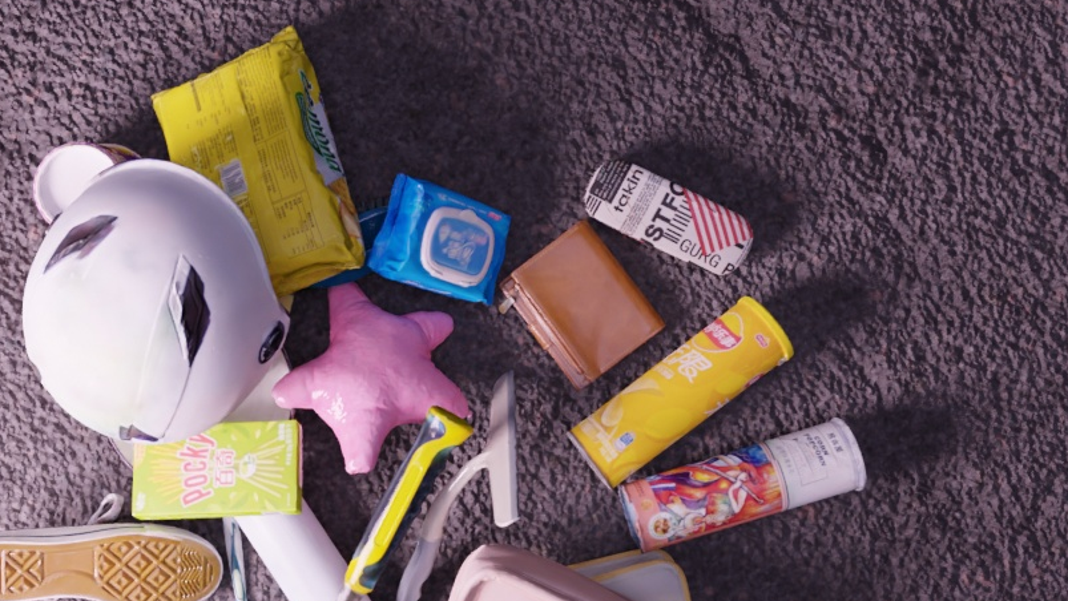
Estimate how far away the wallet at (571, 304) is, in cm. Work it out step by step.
Opposite edges: (534, 254), (618, 363)
Real size across the line of sight ≈ 13.1 cm
Size in pixels = sqrt((618 - 534)^2 + (363 - 254)^2) = 138 px
Focal length ≈ 1220 px
Distance from the camera = focal length * real size / size in pixels = 1220 * 13.1 / 138 = 115.8 cm
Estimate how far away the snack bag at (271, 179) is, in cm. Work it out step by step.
Opposite edges: (220, 65), (316, 283)
Real size across the line of sight ≈ 21.8 cm
Size in pixels = sqrt((316 - 220)^2 + (283 - 65)^2) = 238 px
Distance from the camera = focal length * real size / size in pixels = 1220 * 21.8 / 238 = 111.7 cm
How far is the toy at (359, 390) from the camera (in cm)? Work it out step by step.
Opposite edges: (272, 396), (465, 396)
Real size across the line of sight ≈ 18.0 cm
Size in pixels = 465 - 272 = 193 px
Distance from the camera = focal length * real size / size in pixels = 1220 * 18.0 / 193 = 113.8 cm
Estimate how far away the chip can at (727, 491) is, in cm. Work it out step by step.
Opposite edges: (627, 522), (860, 450)
Real size across the line of sight ≈ 22.8 cm
Size in pixels = sqrt((860 - 627)^2 + (522 - 450)^2) = 244 px
Distance from the camera = focal length * real size / size in pixels = 1220 * 22.8 / 244 = 114.0 cm
